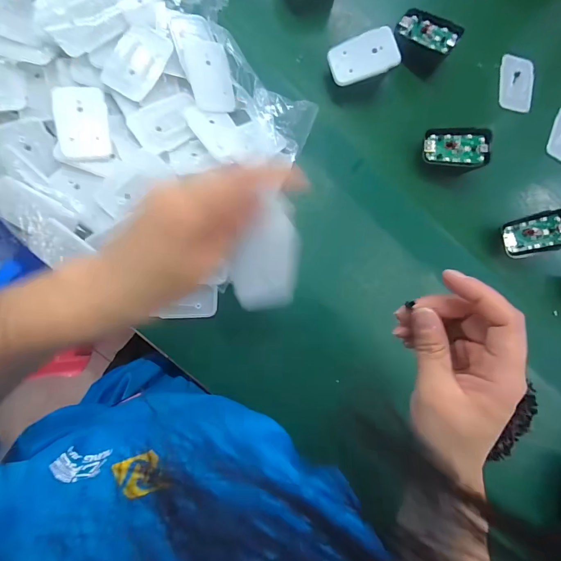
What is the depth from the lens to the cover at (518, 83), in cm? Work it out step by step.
Opposite edges: (518, 56), (512, 111)
Physical span across the line of sight ≈ 6.9 cm
Span in the image = √((518 − 512)² + (111 − 56)²) = 55 px
Focal length ≈ 330 px
Distance = focal length × physical span / span in the image = 330 × 6.9 / 55 = 41.4 cm
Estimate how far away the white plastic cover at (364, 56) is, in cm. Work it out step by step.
Opposite edges: (329, 69), (397, 44)
Physical span across the line of sight ≈ 7.6 cm
Span in the image = √((397 − 329)² + (69 − 44)²) = 72 px
Distance = focal length × physical span / span in the image = 330 × 7.6 / 72 = 34.8 cm
